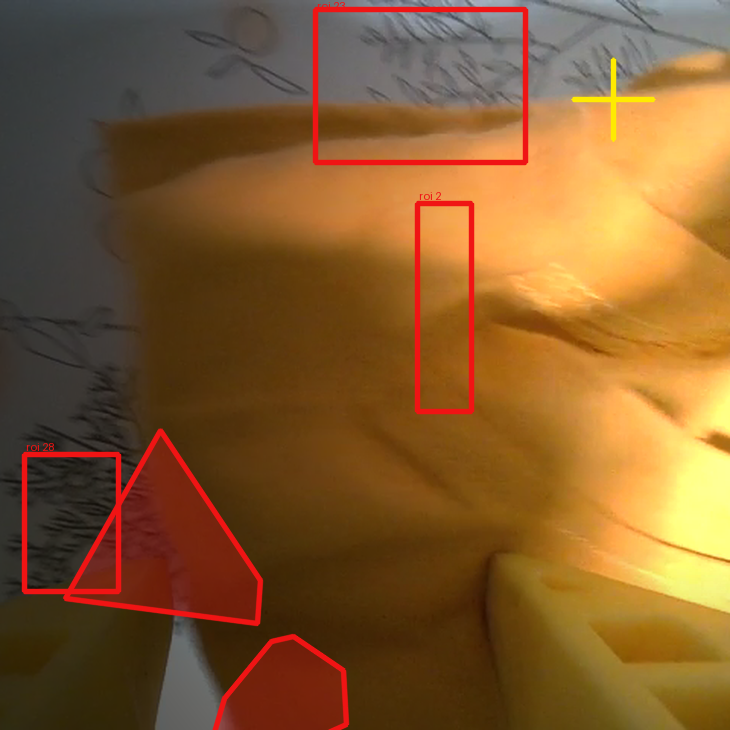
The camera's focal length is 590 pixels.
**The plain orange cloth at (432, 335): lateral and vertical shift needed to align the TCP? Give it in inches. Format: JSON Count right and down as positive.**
{"right_in": 0.7, "down_in": -1.2}

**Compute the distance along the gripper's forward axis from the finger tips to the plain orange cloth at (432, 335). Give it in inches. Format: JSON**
{"answer_in": 1.0}

